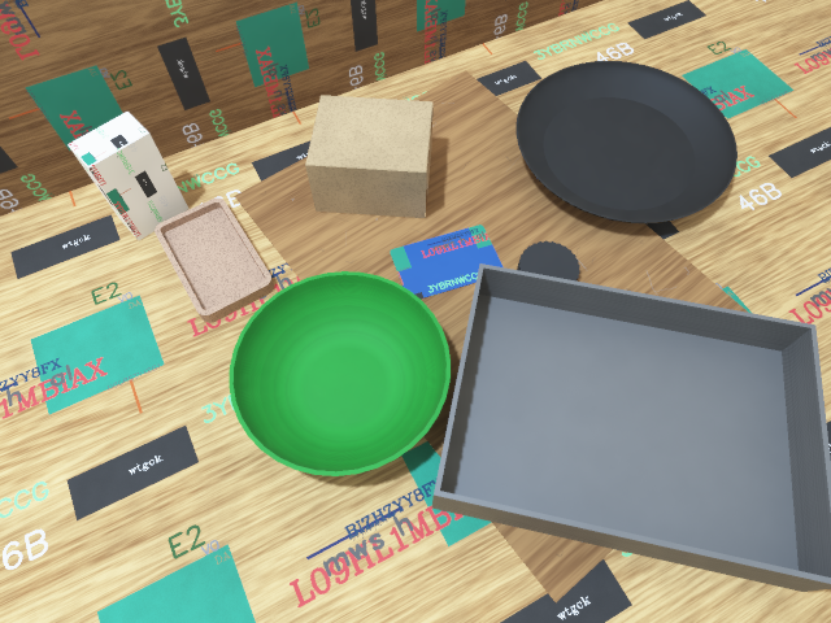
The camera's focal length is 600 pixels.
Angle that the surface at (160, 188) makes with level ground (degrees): 90 deg
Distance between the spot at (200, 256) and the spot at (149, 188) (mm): 66 millimetres
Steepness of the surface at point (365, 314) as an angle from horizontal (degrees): 39 deg
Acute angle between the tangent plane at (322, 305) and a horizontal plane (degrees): 48 deg
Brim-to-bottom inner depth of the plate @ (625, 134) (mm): 20 millimetres
